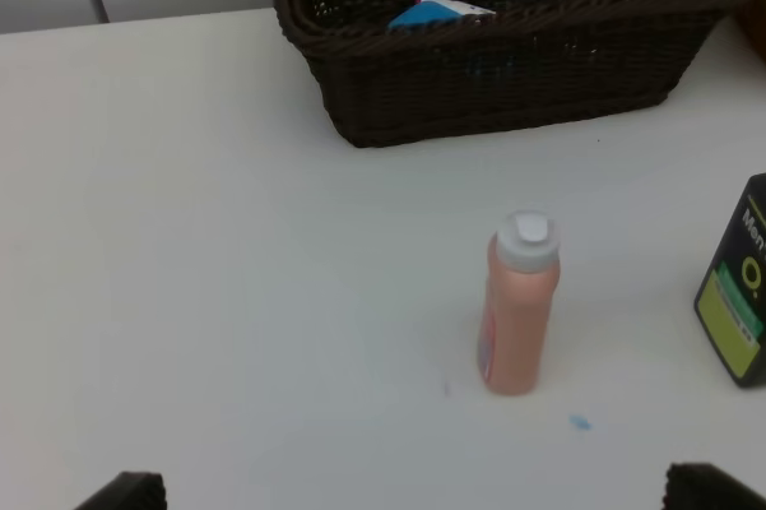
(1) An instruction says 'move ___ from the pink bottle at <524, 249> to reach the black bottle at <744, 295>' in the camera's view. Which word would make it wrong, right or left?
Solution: Left.
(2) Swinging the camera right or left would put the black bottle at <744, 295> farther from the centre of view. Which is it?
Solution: Left.
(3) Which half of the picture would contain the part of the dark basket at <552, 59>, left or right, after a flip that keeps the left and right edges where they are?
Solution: Right.
